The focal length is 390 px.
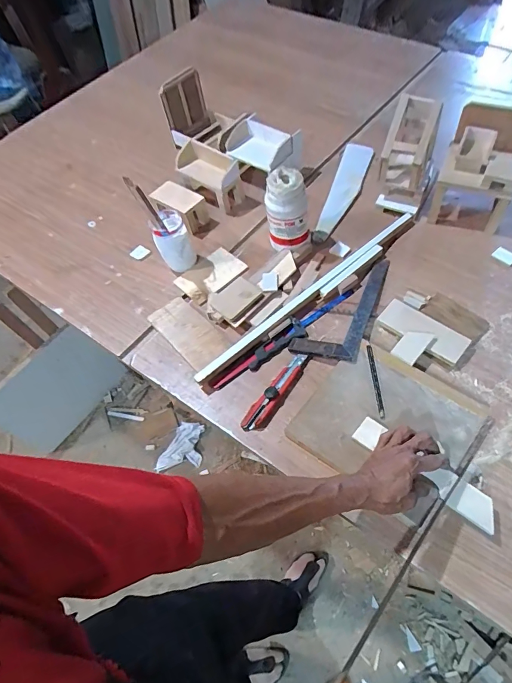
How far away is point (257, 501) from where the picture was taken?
1.179 feet

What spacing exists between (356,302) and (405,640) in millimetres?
943

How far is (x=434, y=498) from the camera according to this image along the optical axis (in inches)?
18.58

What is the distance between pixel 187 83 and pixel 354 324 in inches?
26.78

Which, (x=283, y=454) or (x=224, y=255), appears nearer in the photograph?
(x=283, y=454)

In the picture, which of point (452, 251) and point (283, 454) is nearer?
point (283, 454)

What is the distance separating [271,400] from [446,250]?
1.496ft

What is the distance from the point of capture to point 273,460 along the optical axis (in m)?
0.571

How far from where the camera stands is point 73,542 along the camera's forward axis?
22.9 cm

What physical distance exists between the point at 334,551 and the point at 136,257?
3.185 feet

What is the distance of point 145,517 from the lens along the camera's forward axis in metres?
0.277

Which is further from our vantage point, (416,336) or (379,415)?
(416,336)

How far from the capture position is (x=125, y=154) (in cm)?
106.7

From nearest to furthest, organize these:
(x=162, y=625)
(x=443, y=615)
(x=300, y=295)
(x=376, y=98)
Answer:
(x=162, y=625) → (x=300, y=295) → (x=443, y=615) → (x=376, y=98)

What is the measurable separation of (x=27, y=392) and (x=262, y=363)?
105.7 centimetres

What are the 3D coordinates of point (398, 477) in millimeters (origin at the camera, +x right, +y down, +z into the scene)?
(176, 168, 445)

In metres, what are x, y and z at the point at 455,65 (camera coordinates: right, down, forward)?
(0.533, -0.710, 1.103)

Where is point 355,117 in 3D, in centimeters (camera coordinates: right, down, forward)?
(26.9, -56.5, 109.9)

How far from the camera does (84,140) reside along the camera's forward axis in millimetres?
1131

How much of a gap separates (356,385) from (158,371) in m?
0.334

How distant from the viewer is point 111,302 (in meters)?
0.795

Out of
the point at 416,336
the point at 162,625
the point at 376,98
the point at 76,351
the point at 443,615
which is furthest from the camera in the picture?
the point at 76,351

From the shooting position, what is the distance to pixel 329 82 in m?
1.152
